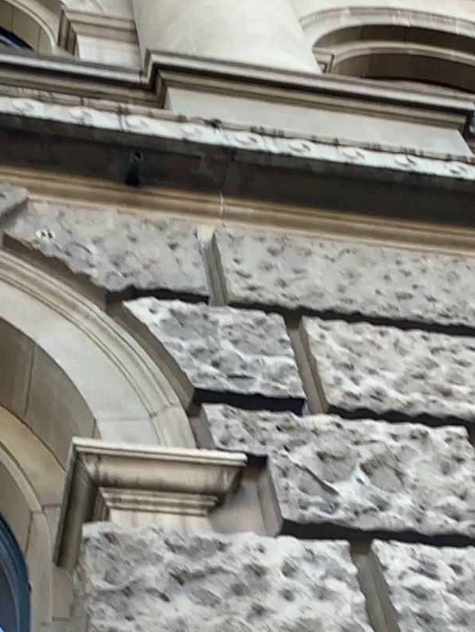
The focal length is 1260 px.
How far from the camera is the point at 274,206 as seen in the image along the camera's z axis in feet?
14.6

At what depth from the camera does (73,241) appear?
3941mm

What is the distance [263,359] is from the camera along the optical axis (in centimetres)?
358

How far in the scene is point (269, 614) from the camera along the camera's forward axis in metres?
2.69

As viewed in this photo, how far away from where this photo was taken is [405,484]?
3.22 metres

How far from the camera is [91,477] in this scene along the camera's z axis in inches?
120

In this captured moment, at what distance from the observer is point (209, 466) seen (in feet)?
10.2

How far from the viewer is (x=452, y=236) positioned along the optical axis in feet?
14.8

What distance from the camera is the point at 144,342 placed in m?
3.55
